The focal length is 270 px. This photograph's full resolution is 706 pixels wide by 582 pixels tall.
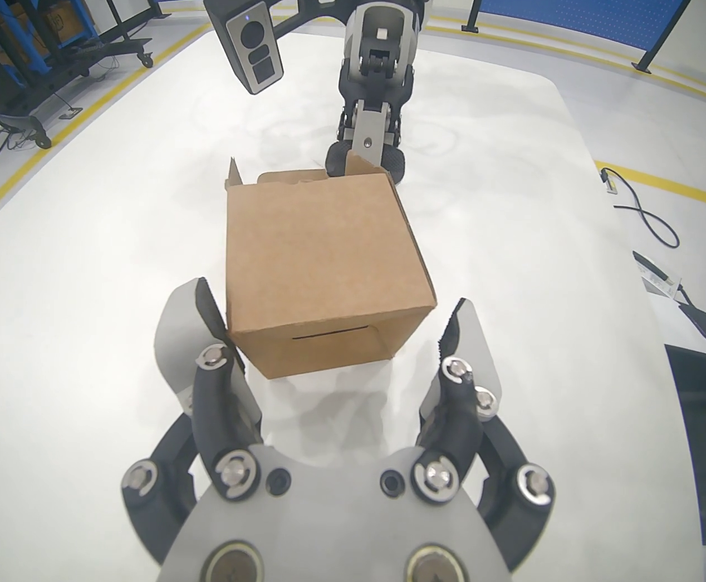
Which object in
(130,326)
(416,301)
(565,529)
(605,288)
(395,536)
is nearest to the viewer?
(395,536)

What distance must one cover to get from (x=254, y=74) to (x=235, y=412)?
9.54 inches

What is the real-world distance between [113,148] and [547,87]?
60.4cm

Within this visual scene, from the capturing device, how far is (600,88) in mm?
1761

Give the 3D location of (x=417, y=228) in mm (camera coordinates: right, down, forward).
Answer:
(56, -54, 235)

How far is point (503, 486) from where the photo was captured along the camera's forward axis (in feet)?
0.226

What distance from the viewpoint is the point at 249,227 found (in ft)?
0.386

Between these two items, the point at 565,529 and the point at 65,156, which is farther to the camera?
the point at 65,156

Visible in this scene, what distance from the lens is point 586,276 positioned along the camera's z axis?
0.225 meters

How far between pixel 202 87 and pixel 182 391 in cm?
42.2

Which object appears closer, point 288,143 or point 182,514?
point 182,514

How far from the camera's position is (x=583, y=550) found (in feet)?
0.424

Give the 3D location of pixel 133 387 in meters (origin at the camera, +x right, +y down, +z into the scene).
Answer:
(-0.135, 0.060, 0.150)

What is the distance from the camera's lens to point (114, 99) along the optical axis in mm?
1480

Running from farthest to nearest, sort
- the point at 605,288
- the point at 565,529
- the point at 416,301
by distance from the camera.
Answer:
the point at 605,288 > the point at 565,529 > the point at 416,301

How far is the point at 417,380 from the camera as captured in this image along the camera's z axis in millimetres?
170

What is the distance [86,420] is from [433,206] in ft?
0.986

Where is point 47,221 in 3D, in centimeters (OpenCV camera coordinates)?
(-27.6, -6.4, 20.7)

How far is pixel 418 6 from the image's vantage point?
0.191 metres

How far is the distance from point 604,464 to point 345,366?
16.8cm

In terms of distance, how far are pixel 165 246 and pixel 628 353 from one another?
1.197 ft

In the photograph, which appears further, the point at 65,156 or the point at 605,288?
the point at 65,156

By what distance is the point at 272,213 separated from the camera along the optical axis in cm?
12.3
